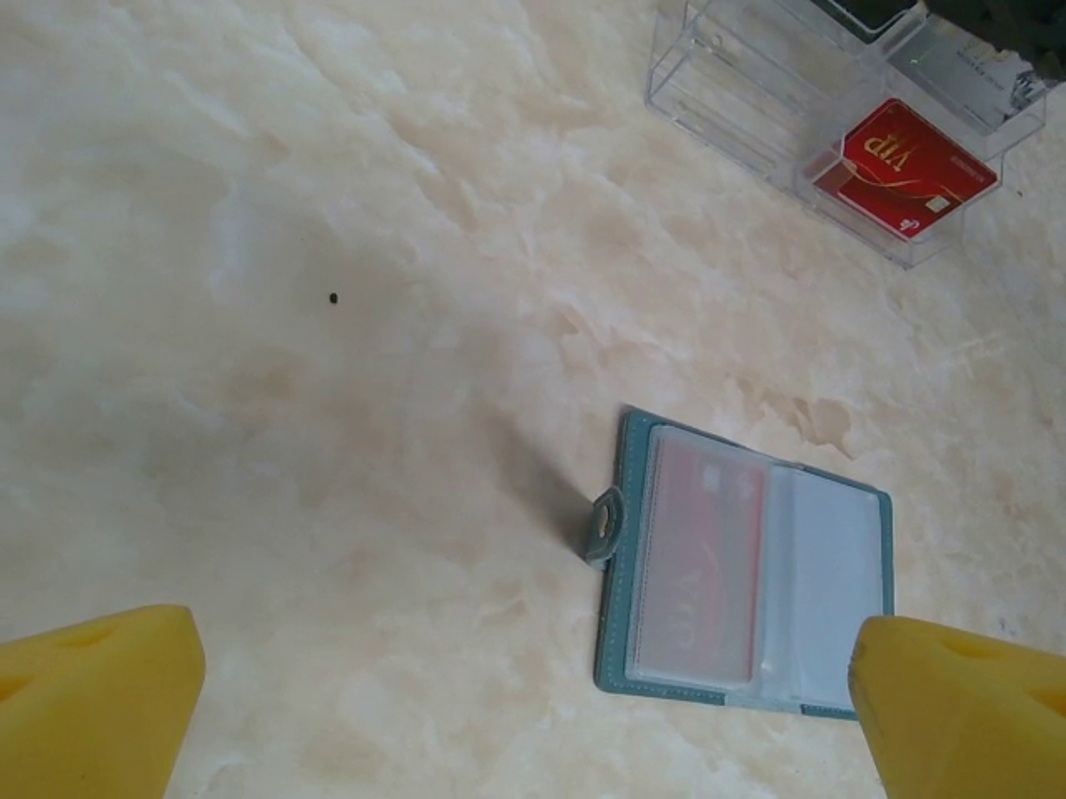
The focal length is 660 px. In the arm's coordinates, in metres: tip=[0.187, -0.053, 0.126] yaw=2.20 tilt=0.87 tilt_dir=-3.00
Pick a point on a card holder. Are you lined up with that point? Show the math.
Card holder: pixel (750, 583)
Spot straight below the gripper: (334, 618)
Offset right in the picture ≈ 0.158 m
Offset up in the picture ≈ 0.012 m
Picture right, in the arm's axes = (cos(yaw), sin(yaw)) = (cos(2.20), sin(2.20)) = (-0.589, 0.808)
Picture up, in the arm's axes = (-sin(yaw), cos(yaw)) = (-0.808, -0.589)
Move = offset right · picture right + offset up · picture up = 0.158 · (-0.589, 0.808) + 0.012 · (-0.808, -0.589) = (-0.103, 0.121) m
New position = tip + move = (0.187, -0.053) + (-0.103, 0.121) = (0.084, 0.068) m
Distance to move = √((-0.103)² + 0.121²) = 0.159 m
Lined up (within 0.02 m)? 0.159 ≥ 0.02, so no
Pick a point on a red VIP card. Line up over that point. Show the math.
Red VIP card: pixel (898, 167)
Spot straight below the gripper: (334, 618)
Offset right in the picture ≈ 0.263 m
Offset up in the picture ≈ 0.222 m
Picture right, in the arm's axes = (cos(yaw), sin(yaw)) = (cos(2.20), sin(2.20)) = (-0.589, 0.808)
Picture up, in the arm's axes = (-sin(yaw), cos(yaw)) = (-0.808, -0.589)
Move = offset right · picture right + offset up · picture up = 0.263 · (-0.589, 0.808) + 0.222 · (-0.808, -0.589) = (-0.334, 0.082) m
New position = tip + move = (0.187, -0.053) + (-0.334, 0.082) = (-0.147, 0.029) m
Distance to move = √((-0.334)² + 0.082²) = 0.344 m
Lined up to begin with (within 0.02 m)? 0.344 ≥ 0.02, so no
